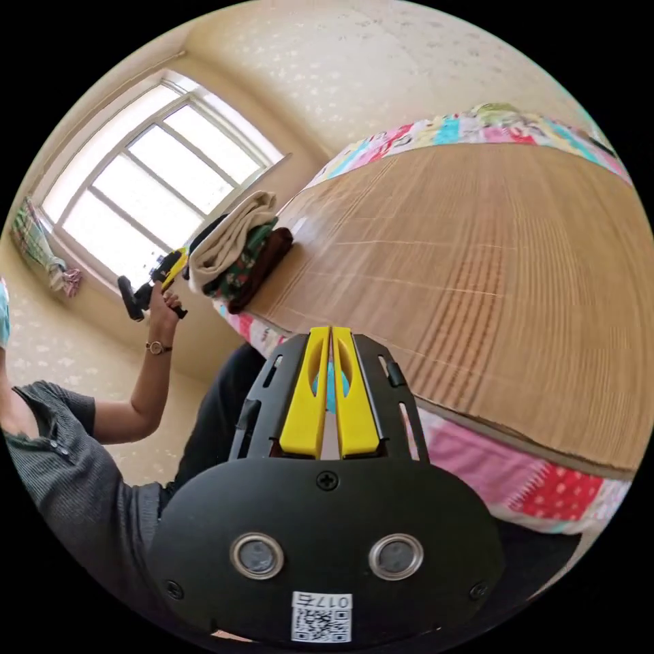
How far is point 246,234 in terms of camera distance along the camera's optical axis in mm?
466

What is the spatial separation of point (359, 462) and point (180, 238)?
1706mm

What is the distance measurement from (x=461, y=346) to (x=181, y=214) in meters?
1.777

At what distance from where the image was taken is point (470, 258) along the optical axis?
17.5 centimetres

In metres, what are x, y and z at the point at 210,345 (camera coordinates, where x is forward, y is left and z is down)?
(1.569, 1.072, 0.093)

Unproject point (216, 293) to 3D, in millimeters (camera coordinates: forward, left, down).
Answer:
(488, 315, -119)

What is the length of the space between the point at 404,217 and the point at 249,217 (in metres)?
0.414

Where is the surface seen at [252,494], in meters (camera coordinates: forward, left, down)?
(0.040, 0.020, 0.044)

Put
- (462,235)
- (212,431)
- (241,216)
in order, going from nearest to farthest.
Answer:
1. (462,235)
2. (212,431)
3. (241,216)

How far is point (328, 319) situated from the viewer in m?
0.272

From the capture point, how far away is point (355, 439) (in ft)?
0.201

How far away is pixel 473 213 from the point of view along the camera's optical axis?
0.193 metres

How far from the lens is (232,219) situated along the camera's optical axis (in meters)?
0.440

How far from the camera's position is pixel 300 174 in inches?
52.91

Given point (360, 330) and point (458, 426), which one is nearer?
point (458, 426)

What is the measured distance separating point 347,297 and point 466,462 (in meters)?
0.237

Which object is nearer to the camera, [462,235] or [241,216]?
[462,235]

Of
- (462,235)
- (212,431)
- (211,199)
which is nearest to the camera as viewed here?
(462,235)

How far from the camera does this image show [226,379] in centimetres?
41.5

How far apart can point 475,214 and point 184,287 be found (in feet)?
5.768

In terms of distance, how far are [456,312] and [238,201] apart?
5.557 feet

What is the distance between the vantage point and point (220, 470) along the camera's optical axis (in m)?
0.044
